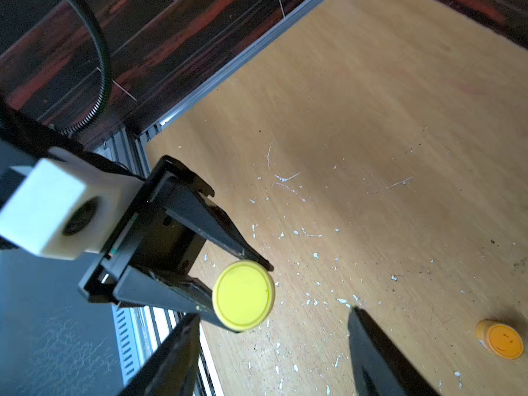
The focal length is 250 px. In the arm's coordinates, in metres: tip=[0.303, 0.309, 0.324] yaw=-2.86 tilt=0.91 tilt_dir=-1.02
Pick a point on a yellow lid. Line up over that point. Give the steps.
Yellow lid: pixel (243, 290)
Where the gripper would land: (335, 306)
Error right in the image ≈ -0.025 m
Error up in the image ≈ 0.011 m
Image right, in the arm's axes = (cos(yaw), sin(yaw)) = (cos(-2.86), sin(-2.86)) = (-0.961, -0.278)
Image up, in the arm's axes = (-sin(yaw), cos(yaw)) = (0.278, -0.961)
Move = error right · image right + error up · image up = -0.025 · (-0.961, -0.278) + 0.011 · (0.278, -0.961) = (0.027, -0.004) m
New position = tip + move = (0.303, 0.309) + (0.027, -0.004) = (0.330, 0.305) m
Length of the move = √(0.027² + (-0.004)²) = 0.027 m
Lined up to begin with (within 0.02 m)? 0.027 ≥ 0.02, so no
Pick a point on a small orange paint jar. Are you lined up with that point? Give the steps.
Small orange paint jar: pixel (498, 338)
Where the gripper would land: (335, 306)
Error right in the image ≈ 0.179 m
Error up in the image ≈ -0.027 m
Image right, in the arm's axes = (cos(yaw), sin(yaw)) = (cos(-2.86), sin(-2.86)) = (-0.961, -0.278)
Image up, in the arm's axes = (-sin(yaw), cos(yaw)) = (0.278, -0.961)
Move = error right · image right + error up · image up = 0.179 · (-0.961, -0.278) + (-0.027) · (0.278, -0.961) = (-0.180, -0.024) m
New position = tip + move = (0.303, 0.309) + (-0.180, -0.024) = (0.123, 0.285) m
Length of the move = √((-0.180)² + (-0.024)²) = 0.182 m
Lined up (within 0.02 m)? 0.182 ≥ 0.02, so no
